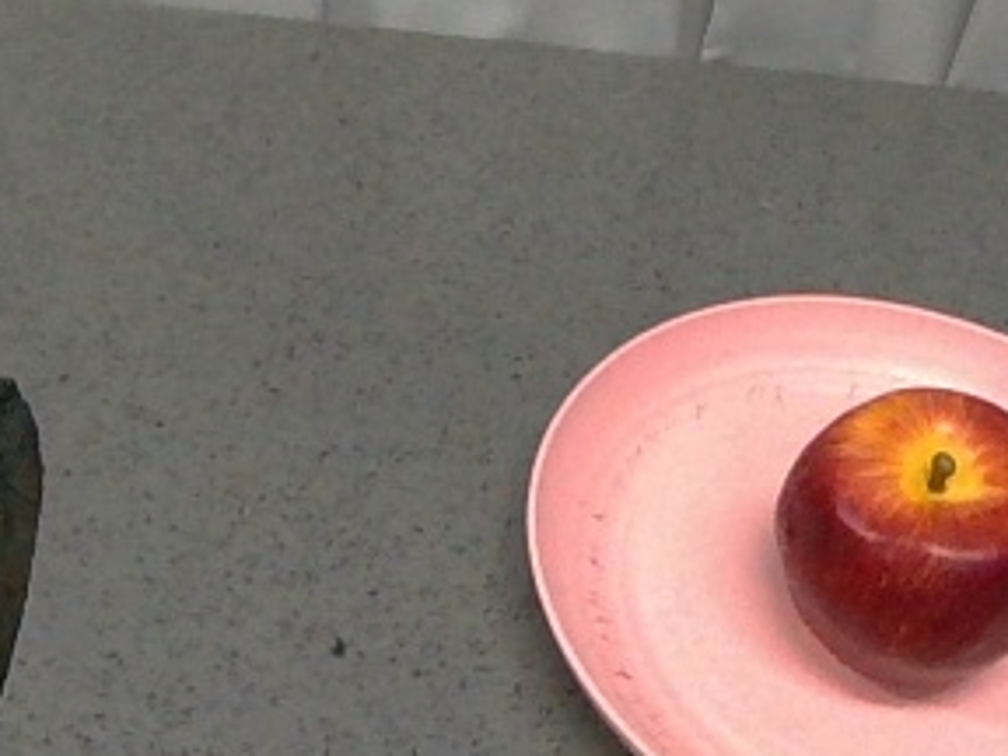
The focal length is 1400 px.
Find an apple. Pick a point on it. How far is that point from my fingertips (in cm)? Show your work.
Where the fingertips would meet: at (619, 426), depth ≈ 10.2 cm
Apple: at (918, 516), depth ≈ 37.7 cm
Ahead = object depth − fingertip depth = 37.7 − 10.2 = 27.5 cm
Right of the fingertips ≈ 10.9 cm
Down from the fingertips ≈ 7.5 cm
Distance = √(ahead² + right² + down²) = √(27.5² + 10.9² + 7.5²) = 30.5 cm
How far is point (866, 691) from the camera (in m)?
0.409
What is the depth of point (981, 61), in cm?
71.6
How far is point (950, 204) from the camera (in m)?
0.639
